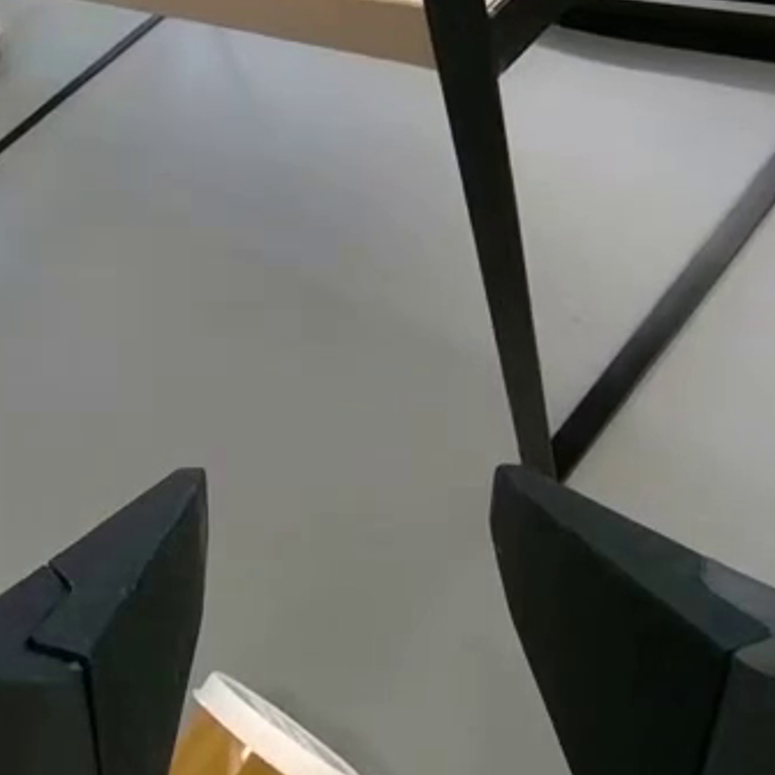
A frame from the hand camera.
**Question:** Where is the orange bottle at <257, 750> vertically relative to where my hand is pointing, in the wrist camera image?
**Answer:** 84 millimetres down.

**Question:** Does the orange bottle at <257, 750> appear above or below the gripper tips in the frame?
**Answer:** Below.

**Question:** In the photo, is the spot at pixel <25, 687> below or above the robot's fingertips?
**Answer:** Below.

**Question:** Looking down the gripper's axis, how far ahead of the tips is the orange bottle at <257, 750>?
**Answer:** Approximately 36 millimetres.

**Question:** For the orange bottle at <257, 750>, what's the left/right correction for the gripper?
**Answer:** 19 millimetres left.

